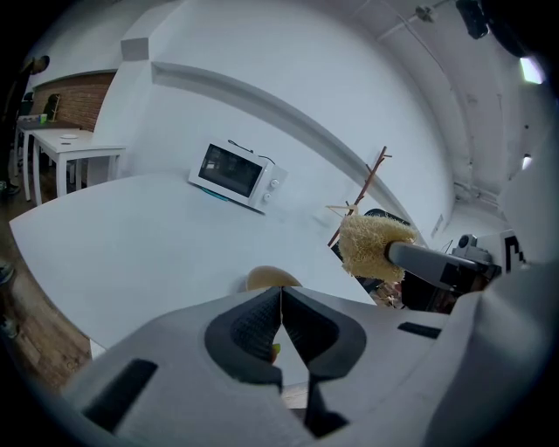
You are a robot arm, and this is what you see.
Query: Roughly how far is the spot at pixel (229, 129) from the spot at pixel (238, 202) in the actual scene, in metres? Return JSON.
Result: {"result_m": 0.70}
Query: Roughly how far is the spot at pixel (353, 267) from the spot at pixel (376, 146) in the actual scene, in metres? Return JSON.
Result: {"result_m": 1.38}
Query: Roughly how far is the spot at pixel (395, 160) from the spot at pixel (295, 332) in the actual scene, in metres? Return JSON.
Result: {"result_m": 1.70}
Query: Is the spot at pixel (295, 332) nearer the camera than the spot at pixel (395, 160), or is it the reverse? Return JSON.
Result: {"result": "spot at pixel (295, 332)"}
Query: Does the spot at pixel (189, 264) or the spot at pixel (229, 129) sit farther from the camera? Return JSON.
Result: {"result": "spot at pixel (229, 129)"}
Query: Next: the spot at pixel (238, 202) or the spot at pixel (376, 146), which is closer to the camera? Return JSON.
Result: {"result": "spot at pixel (238, 202)"}
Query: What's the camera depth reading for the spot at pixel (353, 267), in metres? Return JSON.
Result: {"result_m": 0.14}
